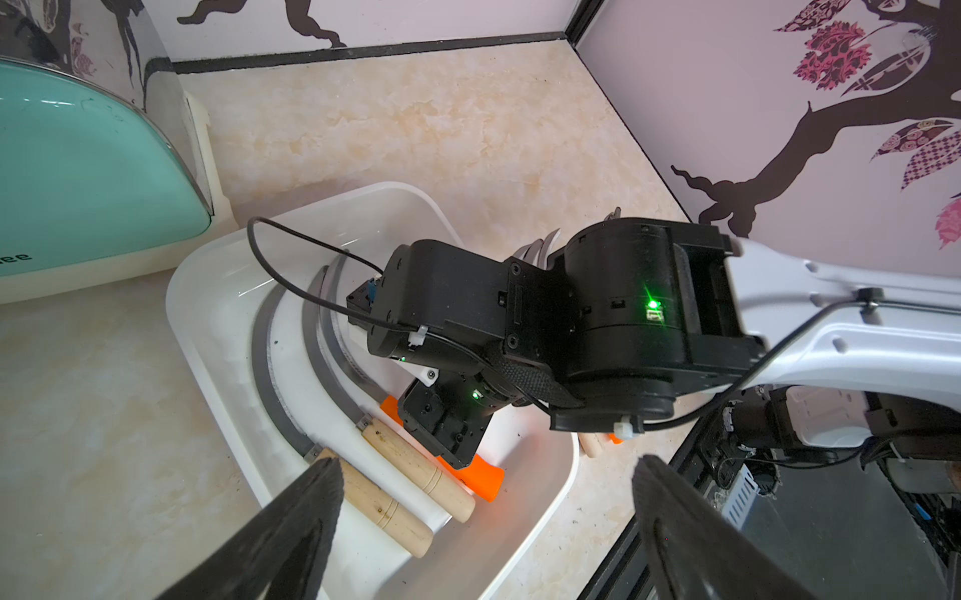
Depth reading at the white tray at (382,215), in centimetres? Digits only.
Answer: 38.3
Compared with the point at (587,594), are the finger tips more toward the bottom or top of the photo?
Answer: top
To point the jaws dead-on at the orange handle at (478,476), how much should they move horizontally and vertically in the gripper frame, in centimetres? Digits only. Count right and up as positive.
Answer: (-0.5, -22.7)
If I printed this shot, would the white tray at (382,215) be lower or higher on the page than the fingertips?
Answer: higher
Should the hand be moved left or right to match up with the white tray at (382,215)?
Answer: left
